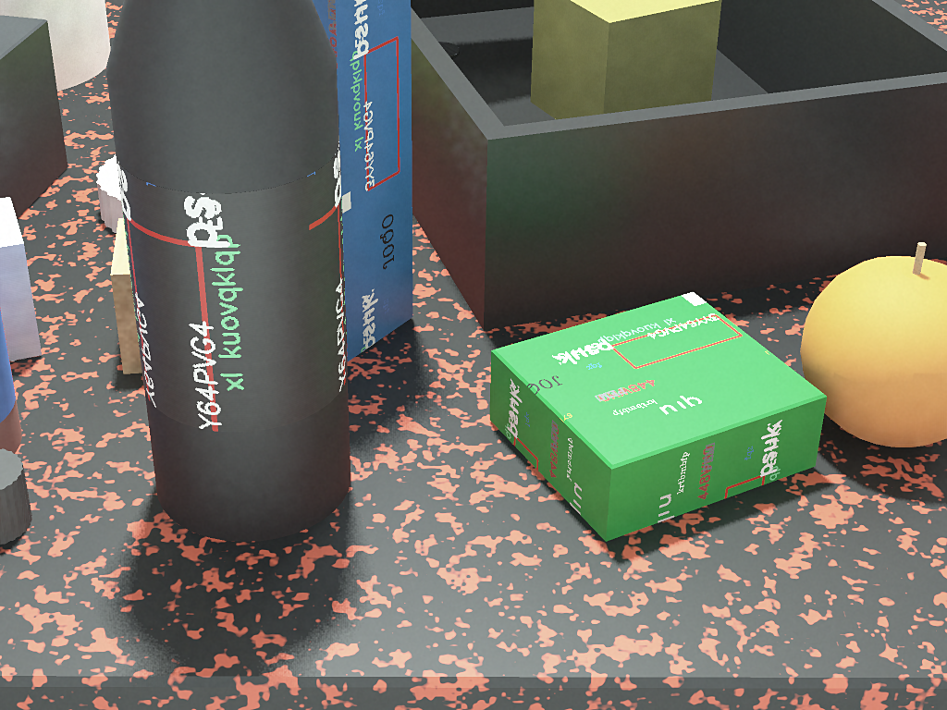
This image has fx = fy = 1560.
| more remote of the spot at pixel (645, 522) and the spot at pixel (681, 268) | spot at pixel (681, 268) |
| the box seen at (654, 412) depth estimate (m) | 0.471 |
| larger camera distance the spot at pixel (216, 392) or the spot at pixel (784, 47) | spot at pixel (784, 47) |
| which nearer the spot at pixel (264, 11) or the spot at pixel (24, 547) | spot at pixel (264, 11) |
